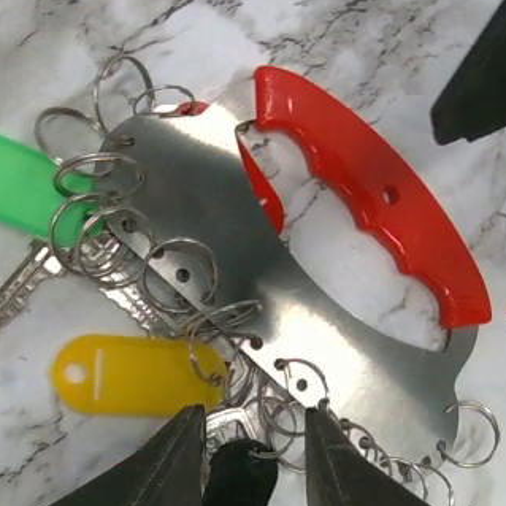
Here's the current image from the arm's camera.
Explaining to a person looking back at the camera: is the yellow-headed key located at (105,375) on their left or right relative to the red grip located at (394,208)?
right

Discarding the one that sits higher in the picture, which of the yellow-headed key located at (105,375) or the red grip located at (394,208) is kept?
the yellow-headed key

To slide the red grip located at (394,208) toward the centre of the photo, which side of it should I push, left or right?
right

